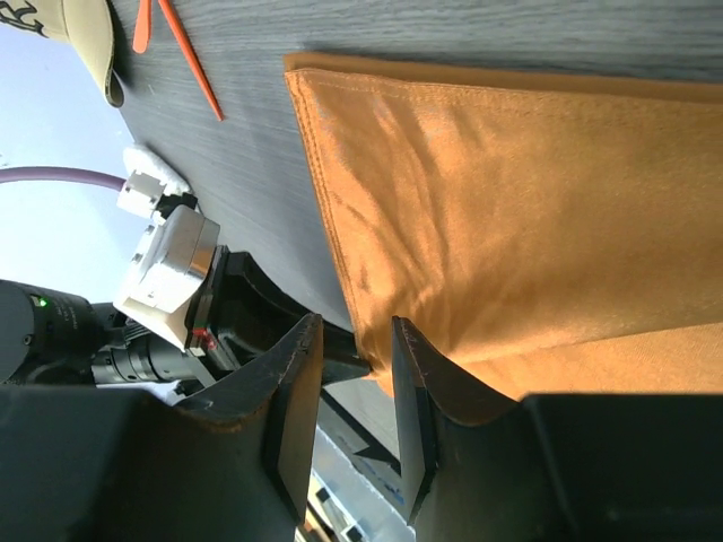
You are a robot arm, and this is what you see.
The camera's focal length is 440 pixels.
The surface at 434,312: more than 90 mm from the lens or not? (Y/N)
Y
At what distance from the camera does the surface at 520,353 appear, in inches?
about 7.4 in
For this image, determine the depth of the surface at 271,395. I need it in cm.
about 7.8 cm
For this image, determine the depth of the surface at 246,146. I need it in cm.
about 32.7 cm
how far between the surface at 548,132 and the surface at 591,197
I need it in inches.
about 0.9 in
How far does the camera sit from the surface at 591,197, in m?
about 0.128 m
